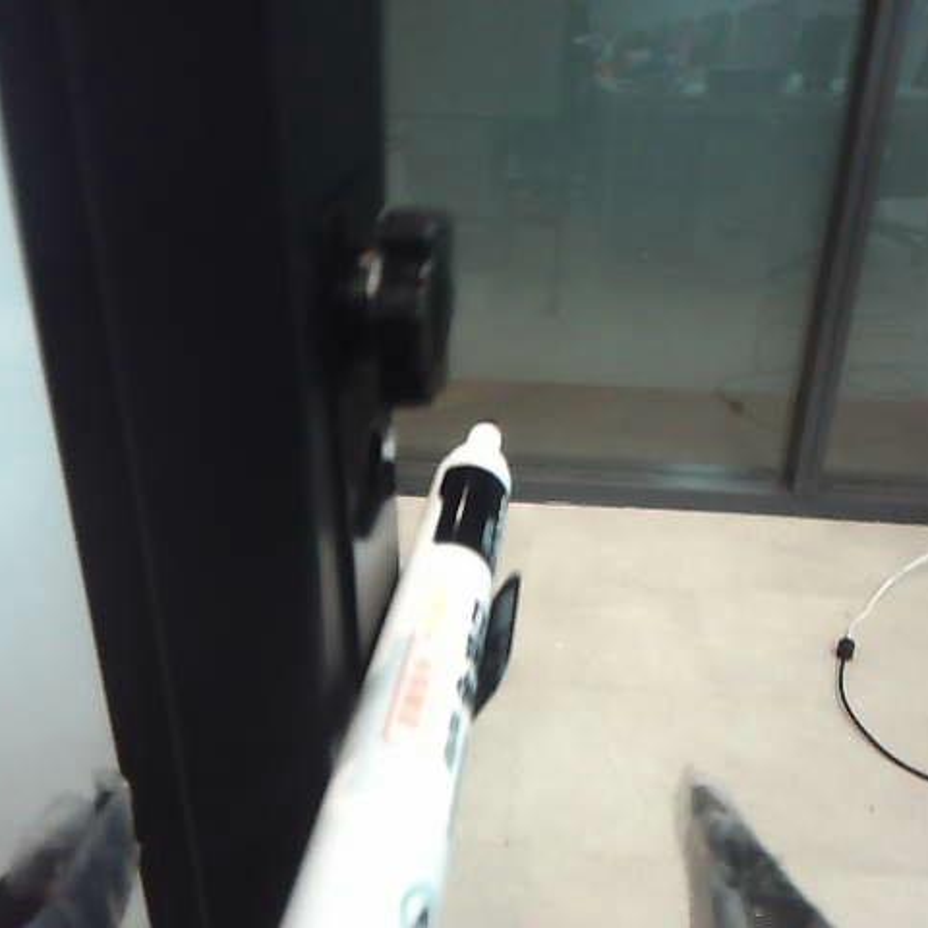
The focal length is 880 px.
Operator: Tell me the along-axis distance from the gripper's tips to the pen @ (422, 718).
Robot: approximately 1.7 centimeters
